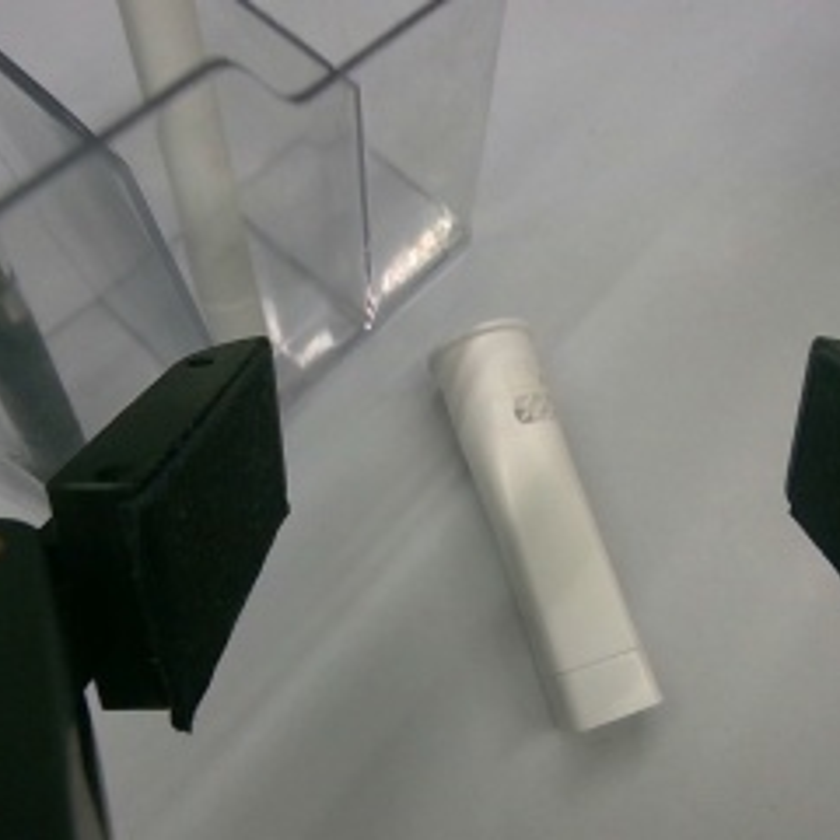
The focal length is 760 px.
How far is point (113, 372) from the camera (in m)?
0.125
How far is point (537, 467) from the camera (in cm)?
16.6
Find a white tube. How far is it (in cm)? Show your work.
Position in the image: (603, 691)
Endpoints: (470, 332), (613, 720)
Apparent span = √((613 - 470)² + (720 - 332)²) = 414 px
Actual span ≈ 8.8 cm
Depth = focal length × actual span / apparent span = 760 × 8.8 / 414 = 16.2 cm
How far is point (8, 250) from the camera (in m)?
0.091
